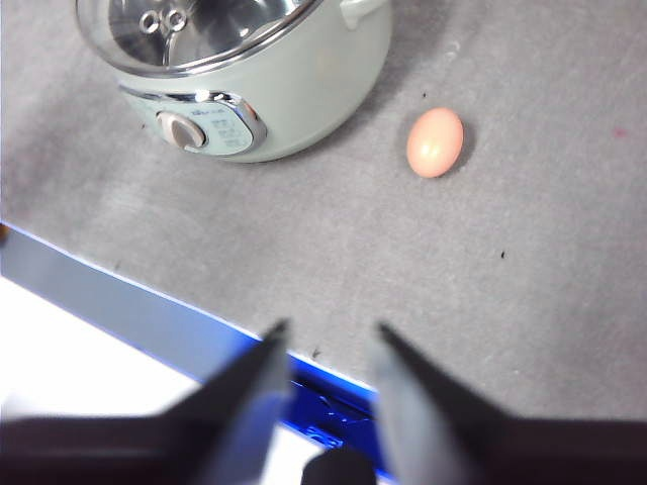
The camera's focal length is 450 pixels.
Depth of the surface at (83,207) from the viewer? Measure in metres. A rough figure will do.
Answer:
About 0.48 metres.
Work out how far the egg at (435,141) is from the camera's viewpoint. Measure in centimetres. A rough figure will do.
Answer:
About 36 centimetres.
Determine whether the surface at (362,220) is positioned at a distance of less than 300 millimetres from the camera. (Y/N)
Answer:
N.
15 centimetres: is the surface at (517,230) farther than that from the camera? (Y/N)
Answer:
Y.
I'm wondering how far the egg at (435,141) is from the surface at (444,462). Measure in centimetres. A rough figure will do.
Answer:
About 31 centimetres.
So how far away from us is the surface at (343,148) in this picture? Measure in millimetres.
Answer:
About 421 millimetres.
